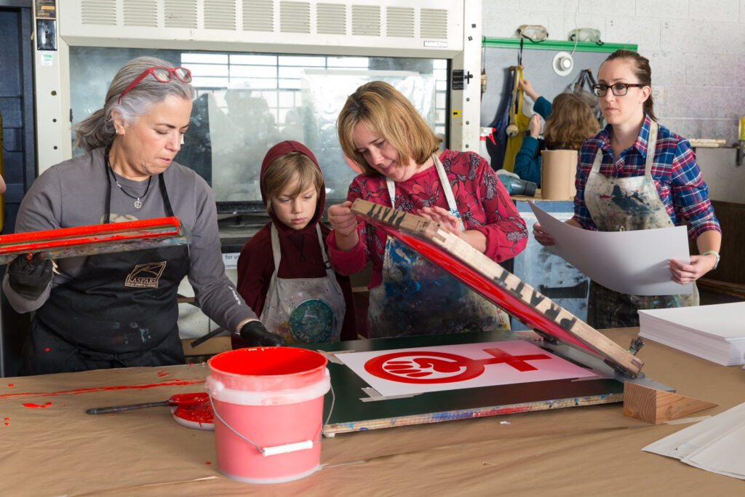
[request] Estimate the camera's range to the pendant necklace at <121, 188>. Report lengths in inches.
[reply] 81in
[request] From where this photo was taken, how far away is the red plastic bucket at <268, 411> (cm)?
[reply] 136cm
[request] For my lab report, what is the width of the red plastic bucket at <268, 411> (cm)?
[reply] 20cm
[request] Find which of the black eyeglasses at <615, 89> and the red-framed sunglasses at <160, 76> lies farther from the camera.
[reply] The black eyeglasses
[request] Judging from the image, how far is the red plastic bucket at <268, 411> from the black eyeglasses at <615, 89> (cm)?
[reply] 149cm
